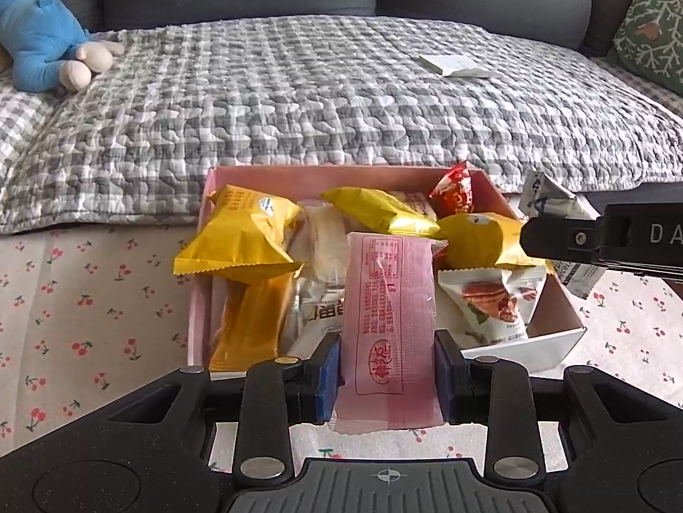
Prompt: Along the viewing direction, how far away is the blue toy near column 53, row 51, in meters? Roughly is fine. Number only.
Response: 0.45

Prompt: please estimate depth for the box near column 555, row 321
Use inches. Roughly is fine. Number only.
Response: 12

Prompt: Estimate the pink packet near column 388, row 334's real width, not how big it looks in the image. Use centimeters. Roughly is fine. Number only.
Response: 3

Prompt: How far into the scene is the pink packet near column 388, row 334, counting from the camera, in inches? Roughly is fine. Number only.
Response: 5

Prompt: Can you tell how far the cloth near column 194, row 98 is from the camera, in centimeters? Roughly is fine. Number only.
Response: 41

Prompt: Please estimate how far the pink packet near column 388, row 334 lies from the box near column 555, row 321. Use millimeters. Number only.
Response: 207

